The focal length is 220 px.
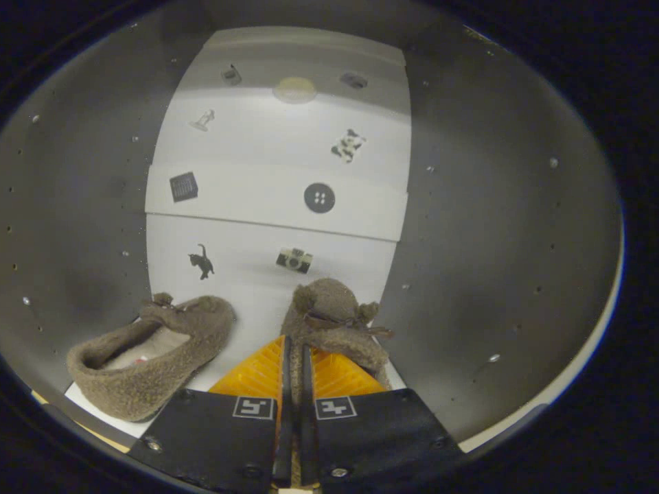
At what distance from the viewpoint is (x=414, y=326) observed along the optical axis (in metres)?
0.218

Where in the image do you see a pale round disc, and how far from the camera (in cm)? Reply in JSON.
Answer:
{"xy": [294, 89], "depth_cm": 22.7}

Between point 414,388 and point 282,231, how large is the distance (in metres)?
0.254

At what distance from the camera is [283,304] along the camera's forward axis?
280mm

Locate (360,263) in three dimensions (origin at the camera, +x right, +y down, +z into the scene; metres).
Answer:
(0.041, 0.023, 0.288)

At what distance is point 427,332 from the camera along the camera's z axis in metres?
0.194

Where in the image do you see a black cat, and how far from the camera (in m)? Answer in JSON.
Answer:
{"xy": [202, 261], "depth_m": 0.250}

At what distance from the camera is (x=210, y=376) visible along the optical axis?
0.553ft

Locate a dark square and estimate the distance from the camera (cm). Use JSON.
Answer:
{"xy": [183, 186], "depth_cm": 22.6}

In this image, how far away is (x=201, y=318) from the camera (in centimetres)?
18.3

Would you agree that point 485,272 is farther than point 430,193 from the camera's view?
No

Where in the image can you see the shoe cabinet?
[53,206]

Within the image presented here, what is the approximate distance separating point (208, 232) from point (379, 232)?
0.213 metres

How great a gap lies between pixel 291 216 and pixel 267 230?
35mm

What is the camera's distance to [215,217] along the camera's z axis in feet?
0.797

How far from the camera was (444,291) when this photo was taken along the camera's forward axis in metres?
0.187

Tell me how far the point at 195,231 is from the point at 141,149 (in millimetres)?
148

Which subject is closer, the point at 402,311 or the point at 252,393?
the point at 252,393

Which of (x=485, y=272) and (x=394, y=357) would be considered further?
(x=394, y=357)

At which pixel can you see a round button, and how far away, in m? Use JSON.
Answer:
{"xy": [319, 197], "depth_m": 0.262}

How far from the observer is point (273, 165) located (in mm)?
244

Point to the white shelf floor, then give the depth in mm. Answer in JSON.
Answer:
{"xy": [252, 302], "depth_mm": 272}

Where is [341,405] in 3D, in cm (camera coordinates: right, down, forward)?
(0.8, 6.7, 6.3)
